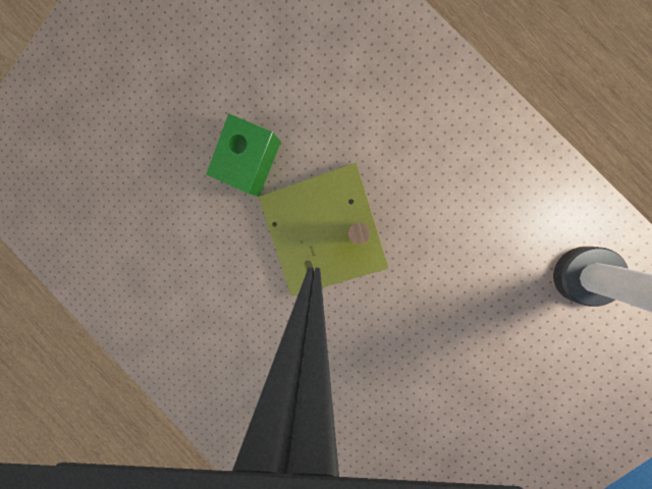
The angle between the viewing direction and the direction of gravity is 8°.
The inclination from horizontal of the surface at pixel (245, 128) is 1°.
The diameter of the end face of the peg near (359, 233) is 3.0 cm.
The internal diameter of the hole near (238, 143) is 2.9 cm.
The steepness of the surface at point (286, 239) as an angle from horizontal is 0°.
